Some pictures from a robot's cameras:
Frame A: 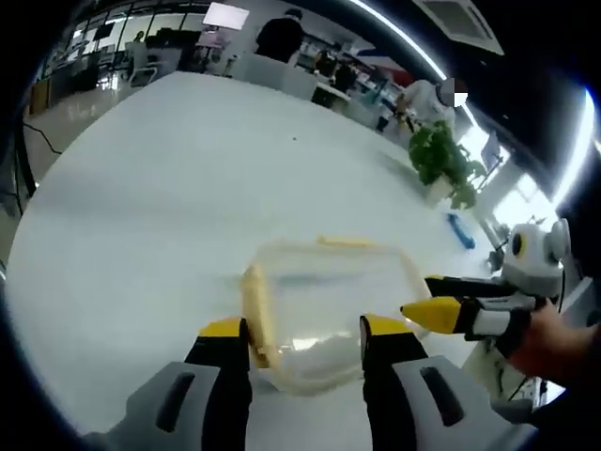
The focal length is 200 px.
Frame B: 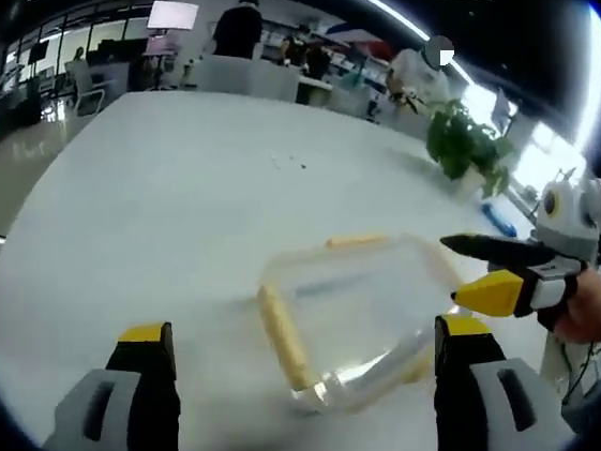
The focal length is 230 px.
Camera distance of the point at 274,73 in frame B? approx. 81.3 centimeters
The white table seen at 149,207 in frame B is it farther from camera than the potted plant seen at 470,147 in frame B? no
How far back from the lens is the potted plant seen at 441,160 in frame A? approx. 57.0 centimeters
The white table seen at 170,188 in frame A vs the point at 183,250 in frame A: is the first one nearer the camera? no
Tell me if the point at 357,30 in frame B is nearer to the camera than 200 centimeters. no
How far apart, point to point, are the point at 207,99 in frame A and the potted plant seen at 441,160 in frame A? approx. 80.4 centimeters
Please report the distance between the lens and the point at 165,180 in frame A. approx. 21.5 centimeters
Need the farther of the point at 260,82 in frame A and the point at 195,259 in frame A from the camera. the point at 260,82 in frame A
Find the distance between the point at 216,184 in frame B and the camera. approx. 30.4 centimeters
